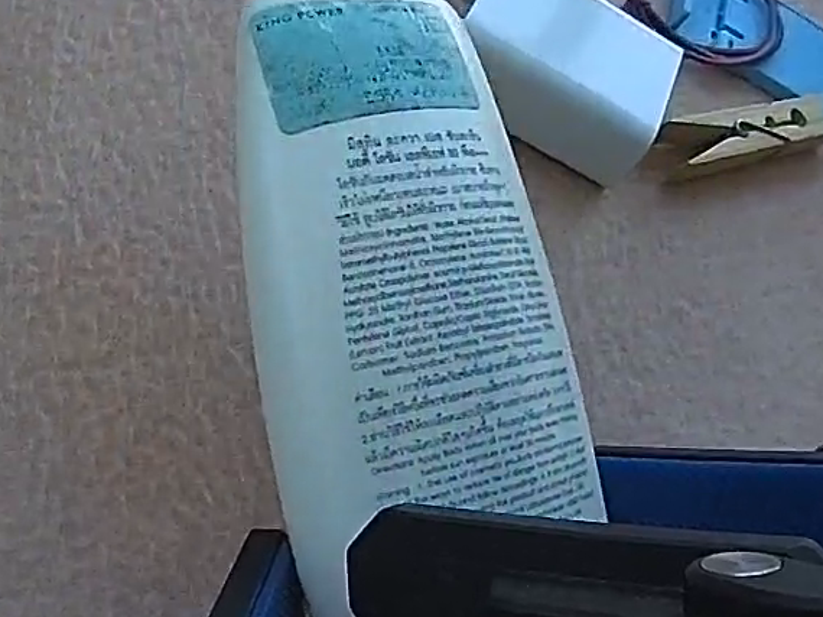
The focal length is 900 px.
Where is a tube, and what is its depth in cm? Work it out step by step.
Pixel: (405, 318)
Opposite edges: (279, 491), (587, 425)
Size in the image = sqrt((587 - 279)**2 + (491 - 425)**2) = 315 px
Actual size ~ 4.0 cm
Depth = focal length * actual size / size in the image = 900 * 4.0 / 315 = 11.4 cm
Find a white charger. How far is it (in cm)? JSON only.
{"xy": [582, 83], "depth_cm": 17.5}
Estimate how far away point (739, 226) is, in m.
0.206
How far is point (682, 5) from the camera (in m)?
0.217
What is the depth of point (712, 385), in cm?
18.6
